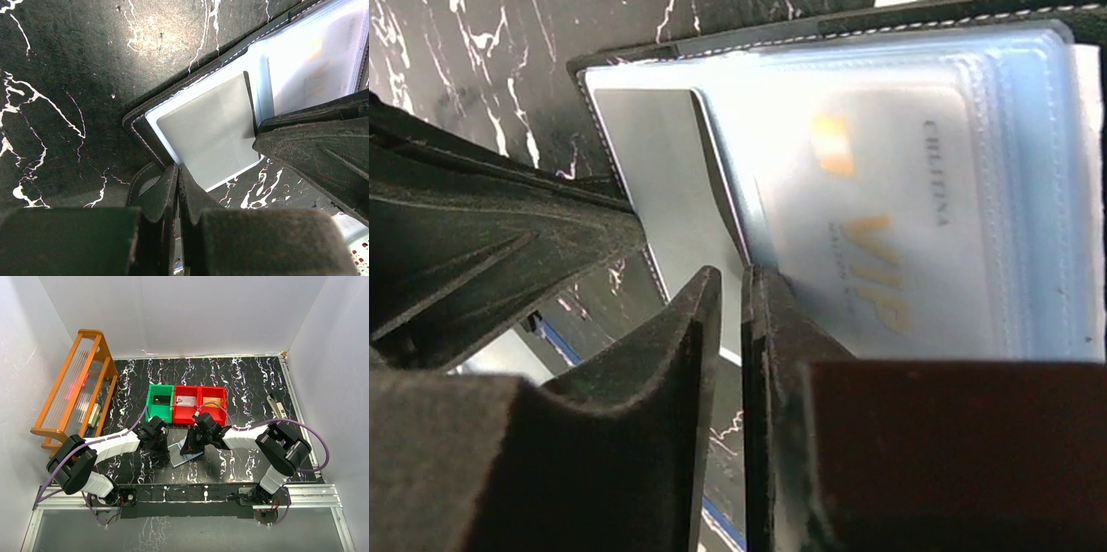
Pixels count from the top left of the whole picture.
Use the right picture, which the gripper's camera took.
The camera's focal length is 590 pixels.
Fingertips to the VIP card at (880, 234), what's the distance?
Straight-line range from the fingertips to the VIP card at (880, 234): 52 mm.
